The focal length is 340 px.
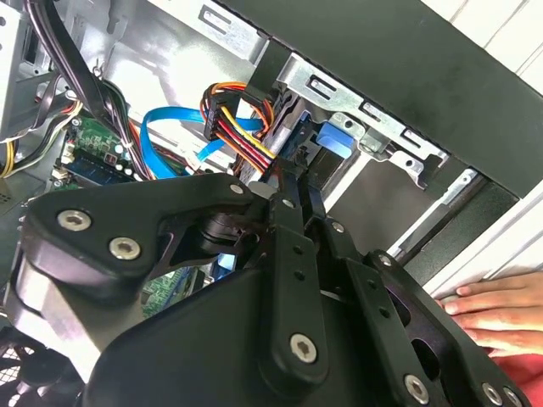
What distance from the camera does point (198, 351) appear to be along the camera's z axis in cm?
6.1

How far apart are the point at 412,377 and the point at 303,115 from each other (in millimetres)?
122

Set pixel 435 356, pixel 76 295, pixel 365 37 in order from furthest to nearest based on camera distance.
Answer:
pixel 365 37 → pixel 435 356 → pixel 76 295

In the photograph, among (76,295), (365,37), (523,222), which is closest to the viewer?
(76,295)

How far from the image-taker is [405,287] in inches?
4.17

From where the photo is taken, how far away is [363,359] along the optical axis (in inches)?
2.93

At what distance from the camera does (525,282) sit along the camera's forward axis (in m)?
0.38

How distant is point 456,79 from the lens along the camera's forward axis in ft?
0.41

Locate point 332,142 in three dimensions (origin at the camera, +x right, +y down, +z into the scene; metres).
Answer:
(0.028, -0.027, 0.152)

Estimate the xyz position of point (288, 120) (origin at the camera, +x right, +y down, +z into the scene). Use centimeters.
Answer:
(0.9, -4.1, 16.8)

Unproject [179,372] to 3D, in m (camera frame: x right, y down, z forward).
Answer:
(-0.015, 0.028, 0.056)

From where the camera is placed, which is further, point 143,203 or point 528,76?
point 528,76

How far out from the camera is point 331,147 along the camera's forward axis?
0.505 ft

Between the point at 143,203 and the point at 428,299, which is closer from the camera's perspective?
the point at 143,203

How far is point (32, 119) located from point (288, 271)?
0.788 ft

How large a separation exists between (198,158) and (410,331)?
0.659ft

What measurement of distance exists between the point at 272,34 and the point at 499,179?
0.11 m

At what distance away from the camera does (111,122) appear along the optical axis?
24.1 cm

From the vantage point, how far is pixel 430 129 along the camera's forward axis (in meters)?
0.14

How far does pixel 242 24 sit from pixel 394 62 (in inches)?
2.27

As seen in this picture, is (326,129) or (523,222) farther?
(523,222)

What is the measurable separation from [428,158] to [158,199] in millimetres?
122

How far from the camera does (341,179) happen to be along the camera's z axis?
0.556 feet
